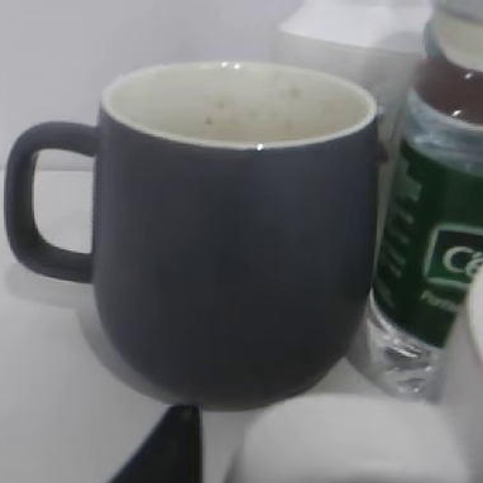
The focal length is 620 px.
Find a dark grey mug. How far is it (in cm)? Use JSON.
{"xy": [233, 242], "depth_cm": 15.4}
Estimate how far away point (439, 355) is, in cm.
18.0
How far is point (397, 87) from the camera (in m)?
0.200
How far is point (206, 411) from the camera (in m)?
0.188
